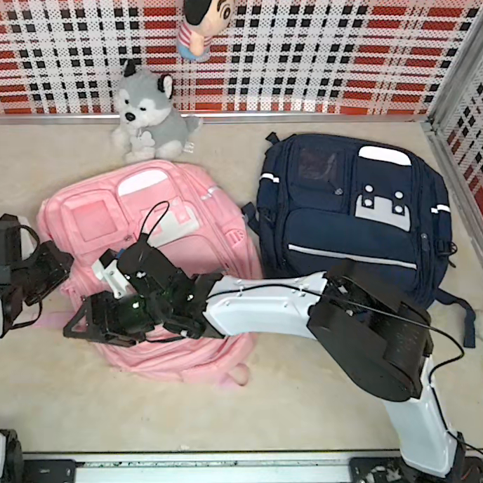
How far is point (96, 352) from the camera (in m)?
0.867
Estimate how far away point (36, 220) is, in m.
0.967
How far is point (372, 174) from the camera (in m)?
1.074
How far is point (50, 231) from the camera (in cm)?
94.4
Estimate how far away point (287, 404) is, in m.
0.847
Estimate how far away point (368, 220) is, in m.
1.011
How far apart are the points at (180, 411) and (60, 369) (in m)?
0.211
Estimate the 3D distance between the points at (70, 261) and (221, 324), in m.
0.348
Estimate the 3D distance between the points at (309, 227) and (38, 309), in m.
0.518
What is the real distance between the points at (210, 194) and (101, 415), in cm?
44.7
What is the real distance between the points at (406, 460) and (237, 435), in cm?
25.2
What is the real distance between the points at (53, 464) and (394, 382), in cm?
53.0
